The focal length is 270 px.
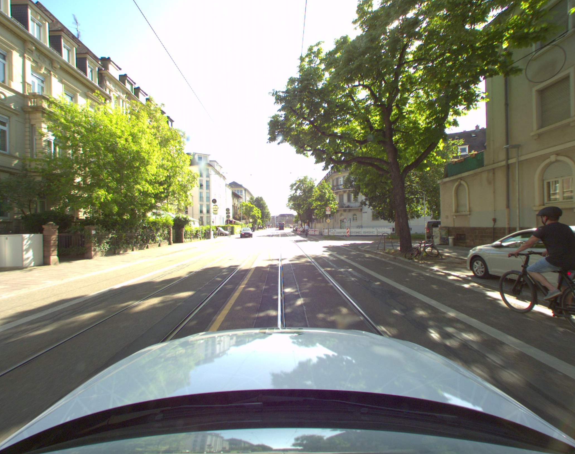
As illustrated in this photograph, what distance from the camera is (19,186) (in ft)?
41.9

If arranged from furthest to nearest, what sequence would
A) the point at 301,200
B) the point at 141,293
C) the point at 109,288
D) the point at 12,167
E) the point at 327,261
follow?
1. the point at 301,200
2. the point at 12,167
3. the point at 327,261
4. the point at 109,288
5. the point at 141,293

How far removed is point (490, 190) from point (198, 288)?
14.5 meters

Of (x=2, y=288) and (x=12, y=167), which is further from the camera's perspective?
(x=12, y=167)

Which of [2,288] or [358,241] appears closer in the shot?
[2,288]

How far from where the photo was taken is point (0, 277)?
837cm

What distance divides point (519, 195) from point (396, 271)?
753cm

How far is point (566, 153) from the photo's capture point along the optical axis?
10.2 m

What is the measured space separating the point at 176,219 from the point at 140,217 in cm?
745

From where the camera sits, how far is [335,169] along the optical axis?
17.8 meters

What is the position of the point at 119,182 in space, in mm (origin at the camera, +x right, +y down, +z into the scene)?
(-10150, -2625, 15888)

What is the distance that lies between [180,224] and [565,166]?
26.9 meters

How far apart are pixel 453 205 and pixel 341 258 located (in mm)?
8974

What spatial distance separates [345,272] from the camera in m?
9.17

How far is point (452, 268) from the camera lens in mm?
9510

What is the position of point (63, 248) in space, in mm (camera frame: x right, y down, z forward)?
(-11561, 1107, 13504)

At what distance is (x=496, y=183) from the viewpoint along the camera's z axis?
1342cm

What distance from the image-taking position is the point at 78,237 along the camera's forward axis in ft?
51.2

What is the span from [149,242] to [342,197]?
121ft

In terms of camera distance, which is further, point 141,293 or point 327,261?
point 327,261

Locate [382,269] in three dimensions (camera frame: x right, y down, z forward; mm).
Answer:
(3332, 1471, 9762)

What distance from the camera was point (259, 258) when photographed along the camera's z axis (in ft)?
43.1

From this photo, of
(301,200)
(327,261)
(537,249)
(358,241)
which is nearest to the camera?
(537,249)
